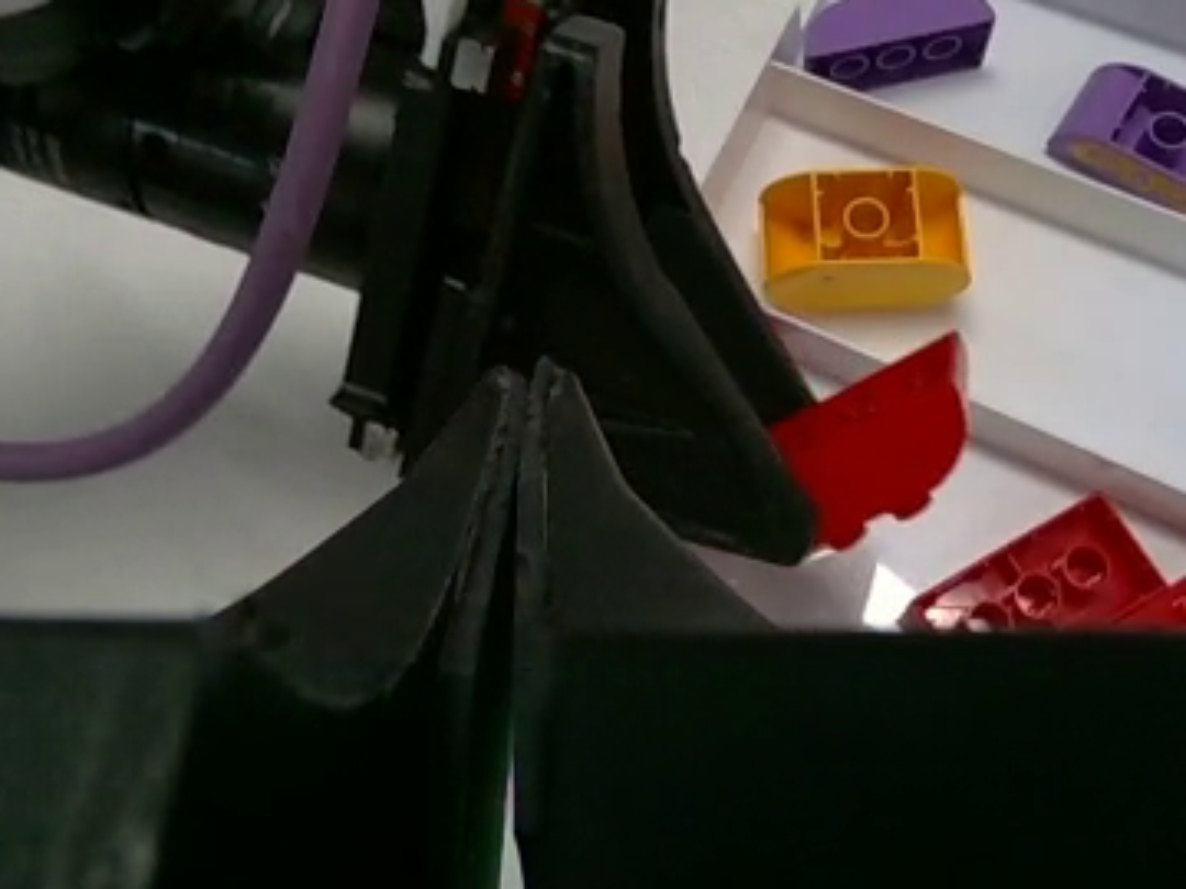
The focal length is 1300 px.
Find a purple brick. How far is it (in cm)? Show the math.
Position in the image: (910, 31)
Endpoints: (806, 50), (994, 16)
Size in pixels = sqrt((994 - 806)**2 + (50 - 16)**2) = 191 px
Actual size ~ 6.2 cm
Distance = focal length * actual size / size in pixels = 1300 * 6.2 / 191 = 42.2 cm
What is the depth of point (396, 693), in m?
0.048
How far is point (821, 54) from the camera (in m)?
0.425
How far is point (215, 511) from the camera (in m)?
0.426
